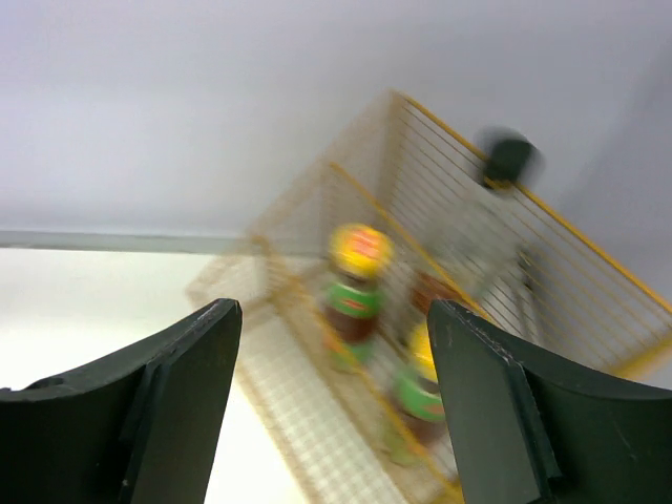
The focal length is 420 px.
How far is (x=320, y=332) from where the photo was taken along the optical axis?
471 millimetres

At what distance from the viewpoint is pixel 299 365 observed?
0.449 metres

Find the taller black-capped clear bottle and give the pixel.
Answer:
(510,158)

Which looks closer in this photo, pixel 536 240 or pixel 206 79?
pixel 206 79

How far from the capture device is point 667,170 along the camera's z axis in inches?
13.61

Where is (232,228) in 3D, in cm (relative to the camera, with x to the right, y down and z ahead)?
(-13.2, -2.9, 55.0)

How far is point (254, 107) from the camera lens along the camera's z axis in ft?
1.307

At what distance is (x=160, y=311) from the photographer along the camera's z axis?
48.5cm

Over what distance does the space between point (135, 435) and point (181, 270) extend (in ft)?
1.538

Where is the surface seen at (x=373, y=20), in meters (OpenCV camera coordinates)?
(0.033, -0.183, 0.328)

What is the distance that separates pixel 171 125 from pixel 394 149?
9.01 inches

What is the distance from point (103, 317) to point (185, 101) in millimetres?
268

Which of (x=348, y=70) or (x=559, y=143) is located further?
(x=559, y=143)

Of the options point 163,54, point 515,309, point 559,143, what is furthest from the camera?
point 515,309

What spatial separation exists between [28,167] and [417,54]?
1.469 feet

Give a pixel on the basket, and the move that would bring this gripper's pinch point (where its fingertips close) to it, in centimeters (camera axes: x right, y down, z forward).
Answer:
(306, 389), offset (-2.8, 12.5, 28.5)

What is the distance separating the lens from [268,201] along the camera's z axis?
504 millimetres

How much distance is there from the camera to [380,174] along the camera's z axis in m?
0.455

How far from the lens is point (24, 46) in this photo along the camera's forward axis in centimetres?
35.7
